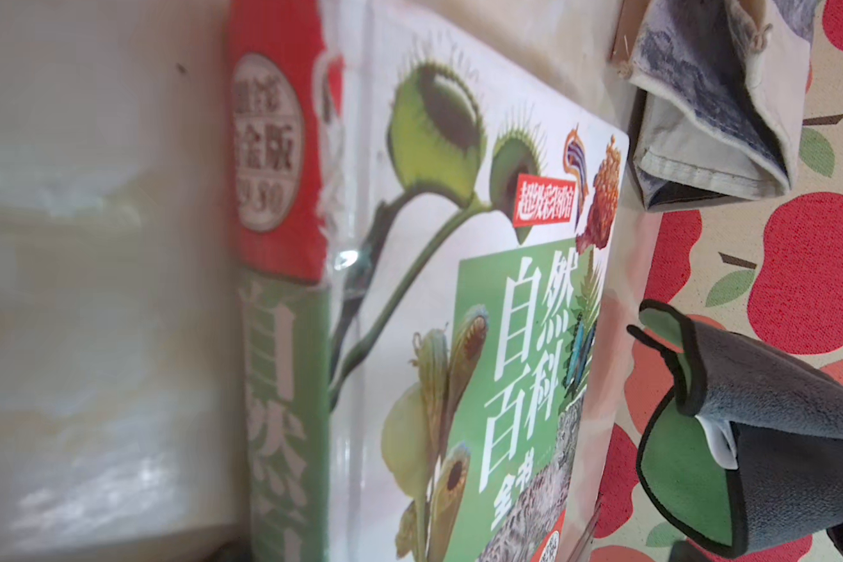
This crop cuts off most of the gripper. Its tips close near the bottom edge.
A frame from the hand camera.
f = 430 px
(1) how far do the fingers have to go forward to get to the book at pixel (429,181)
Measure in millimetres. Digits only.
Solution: 17
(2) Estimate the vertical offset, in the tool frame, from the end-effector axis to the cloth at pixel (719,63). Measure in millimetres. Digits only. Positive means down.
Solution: -99
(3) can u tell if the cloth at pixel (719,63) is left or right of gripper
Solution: right
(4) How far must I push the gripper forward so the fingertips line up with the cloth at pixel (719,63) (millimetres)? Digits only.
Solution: 235
